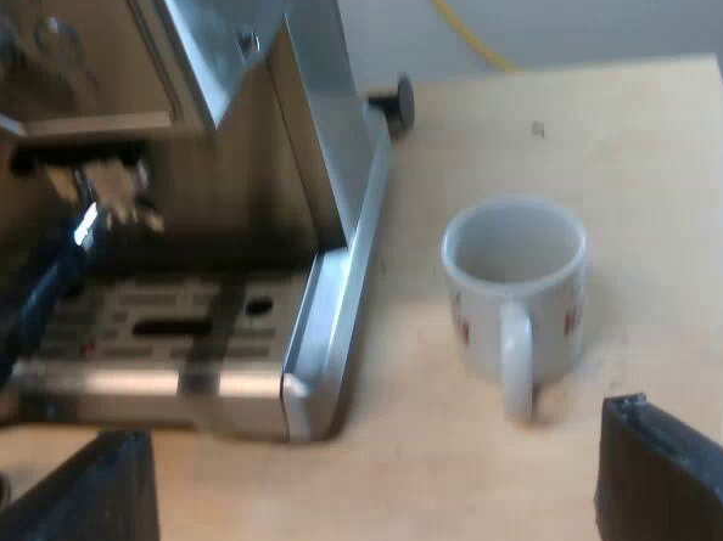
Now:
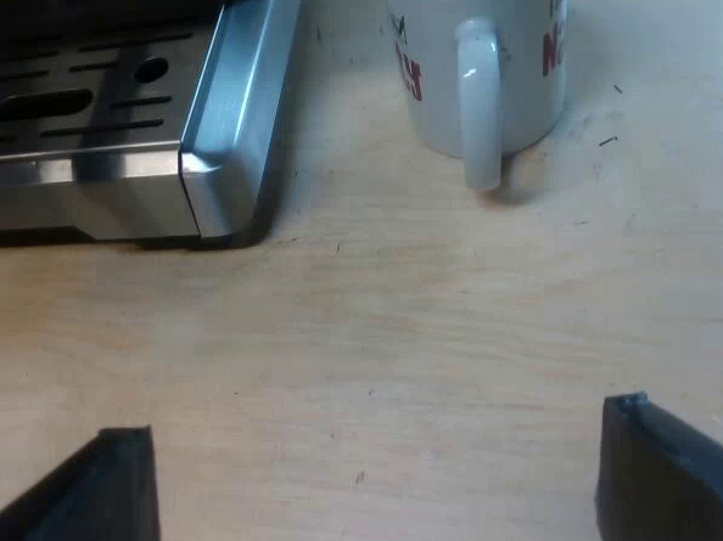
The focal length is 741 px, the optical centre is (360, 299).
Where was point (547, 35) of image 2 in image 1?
[568, 311]
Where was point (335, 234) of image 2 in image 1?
[395, 440]
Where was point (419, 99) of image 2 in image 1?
[467, 343]
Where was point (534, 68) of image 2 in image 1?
[558, 332]
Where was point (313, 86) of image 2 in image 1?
[378, 311]
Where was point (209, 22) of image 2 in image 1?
[304, 269]
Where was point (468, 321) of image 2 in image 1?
[502, 526]
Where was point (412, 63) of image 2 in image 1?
[463, 322]
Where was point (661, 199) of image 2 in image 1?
hidden
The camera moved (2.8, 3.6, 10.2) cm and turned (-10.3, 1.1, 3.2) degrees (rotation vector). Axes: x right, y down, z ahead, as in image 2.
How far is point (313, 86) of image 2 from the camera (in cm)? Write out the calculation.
In image 1: (378, 311)
Lens distortion: small
Corrected for the turn = (378, 311) rotated by (10.3, -1.1, -3.2) degrees = (361, 176)
Parallax in y = 176 - 86 = 90 px
Pixels from centre = 176 - 299 = -123 px
Depth = (focal length · move down - pixels from centre · move ahead) / parallax = (741 · 3.6 - (-123) · 10.2) / 90 = (2667.6 - (-1254.6)) / 90 = 3922.2 / 90 = 43.6 cm
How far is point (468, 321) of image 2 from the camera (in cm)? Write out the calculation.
In image 1: (502, 526)
Lens distortion: small
Corrected for the turn = (502, 526) rotated by (10.3, -1.1, -3.2) degrees = (491, 379)
Parallax in y = 379 - 321 = 58 px
Pixels from centre = 379 - 299 = 80 px
Depth = (focal length · move down - pixels from centre · move ahead) / parallax = (741 · 3.6 - 80 · 10.2) / 58 = (2667.6 - 816) / 58 = 1851.6 / 58 = 31.9 cm
